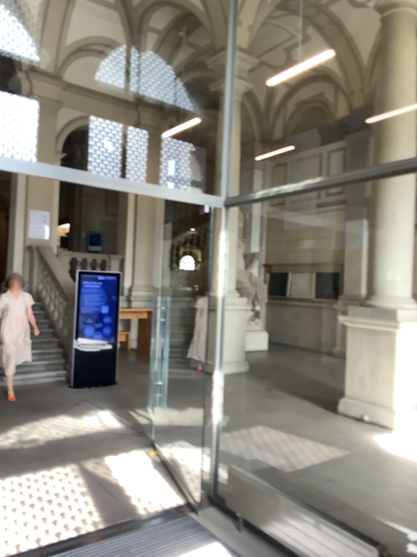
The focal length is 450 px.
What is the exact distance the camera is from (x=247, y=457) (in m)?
4.39

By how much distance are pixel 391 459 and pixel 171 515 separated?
236 centimetres

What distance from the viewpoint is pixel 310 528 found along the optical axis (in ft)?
8.27

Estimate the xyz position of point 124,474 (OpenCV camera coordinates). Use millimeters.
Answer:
(-708, 1702, 3832)

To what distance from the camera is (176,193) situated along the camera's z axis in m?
3.41

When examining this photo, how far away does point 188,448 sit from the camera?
452 centimetres

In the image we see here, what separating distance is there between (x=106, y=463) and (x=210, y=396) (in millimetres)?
1261

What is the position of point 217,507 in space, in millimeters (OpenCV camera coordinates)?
(71, 1751, 3393)

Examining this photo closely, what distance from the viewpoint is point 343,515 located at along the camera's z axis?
334 centimetres

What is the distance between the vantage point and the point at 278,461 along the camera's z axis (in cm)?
429

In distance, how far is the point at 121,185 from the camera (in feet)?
10.4

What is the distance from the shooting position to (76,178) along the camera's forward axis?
2.89m

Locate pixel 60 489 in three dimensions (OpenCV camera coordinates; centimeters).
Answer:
(-114, 168, 351)

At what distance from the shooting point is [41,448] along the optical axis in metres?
4.30
